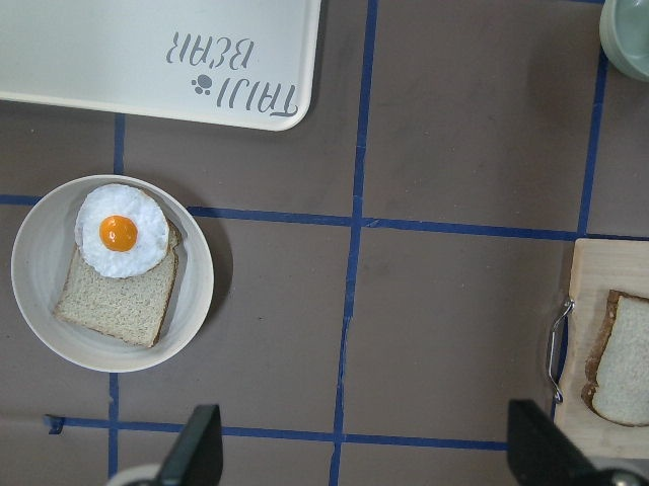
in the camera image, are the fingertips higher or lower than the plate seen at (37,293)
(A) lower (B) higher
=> (A)
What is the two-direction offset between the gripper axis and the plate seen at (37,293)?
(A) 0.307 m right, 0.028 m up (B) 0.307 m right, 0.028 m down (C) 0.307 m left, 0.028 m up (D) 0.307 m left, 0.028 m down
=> (D)
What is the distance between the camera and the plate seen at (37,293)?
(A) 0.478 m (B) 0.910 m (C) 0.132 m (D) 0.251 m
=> (A)
